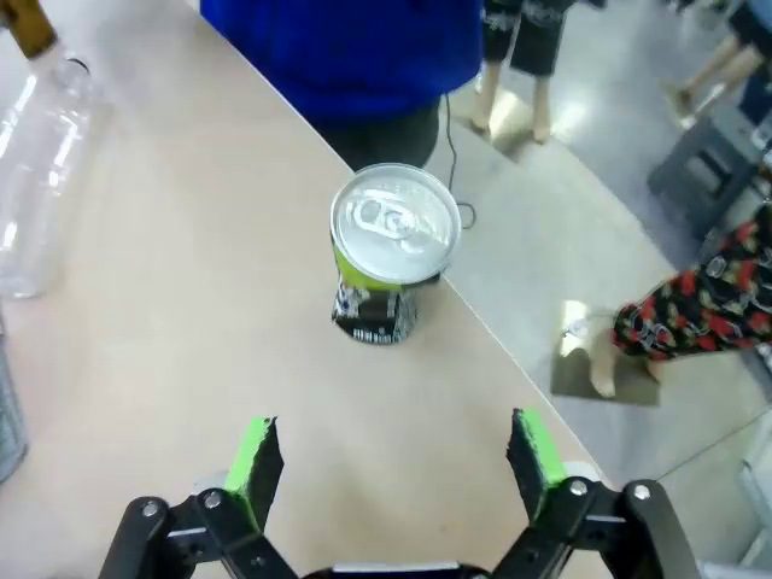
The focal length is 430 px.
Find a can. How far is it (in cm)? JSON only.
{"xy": [395, 220], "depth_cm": 16.5}
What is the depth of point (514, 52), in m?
1.16
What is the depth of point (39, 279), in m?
0.26
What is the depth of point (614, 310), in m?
1.22
